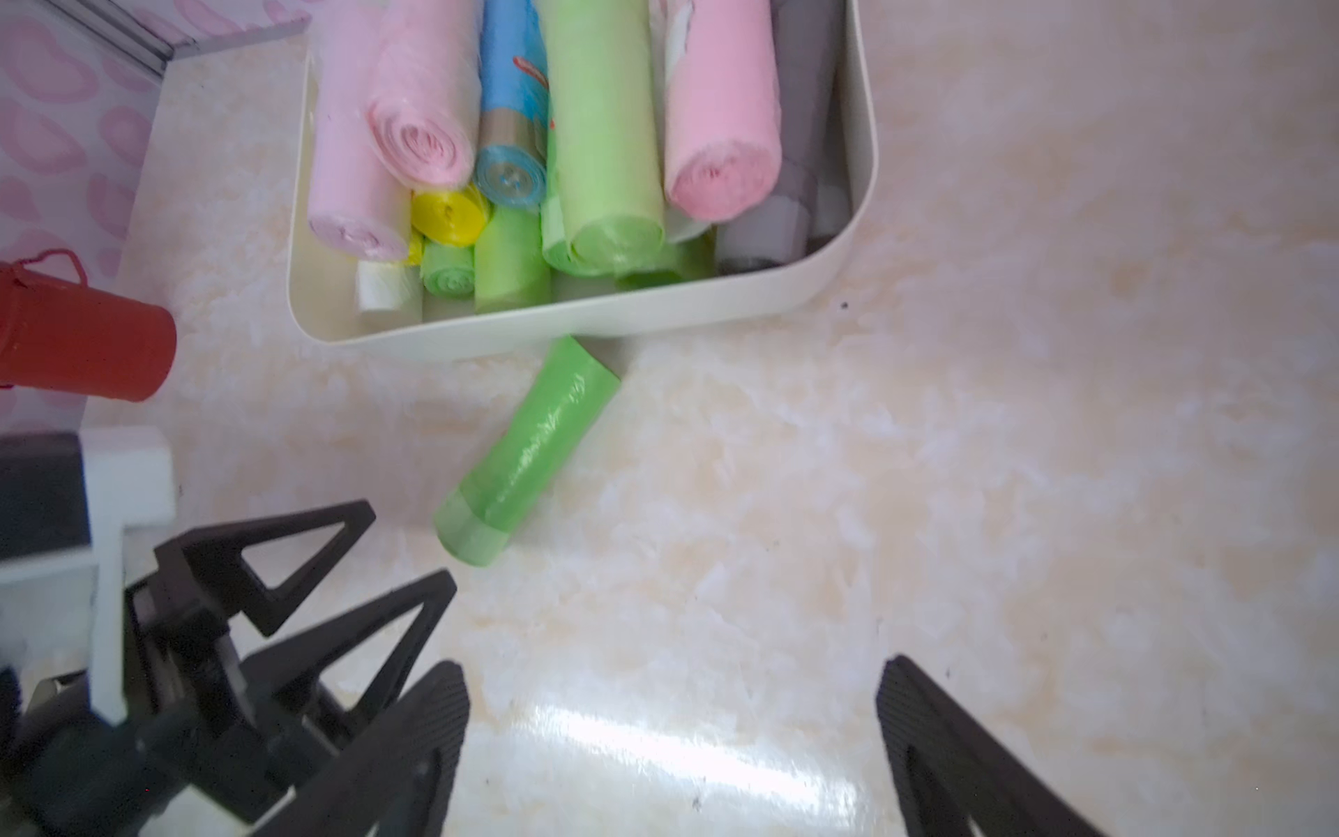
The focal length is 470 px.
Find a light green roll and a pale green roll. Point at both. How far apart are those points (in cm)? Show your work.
Light green roll: at (597, 33), depth ≈ 21.0 cm
Pale green roll: at (448, 263), depth ≈ 31.8 cm
Offset in the image plane ≈ 13.1 cm
Depth offset = 31.8 - 21.0 = 10.8 cm
Total distance = √(offset in the image plane² + depth offset²) = √(13.1² + 10.8²) = 17.0 cm
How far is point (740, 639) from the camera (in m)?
0.278
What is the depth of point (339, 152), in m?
0.251
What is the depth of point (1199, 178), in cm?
24.7
